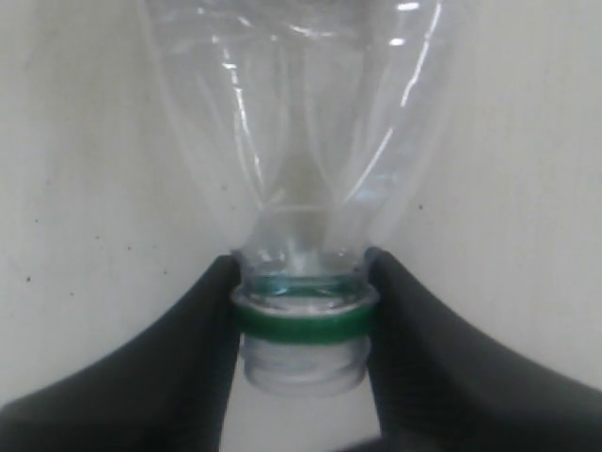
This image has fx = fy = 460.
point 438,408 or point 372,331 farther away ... point 372,331
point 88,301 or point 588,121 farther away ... point 88,301
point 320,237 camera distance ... 12.6cm
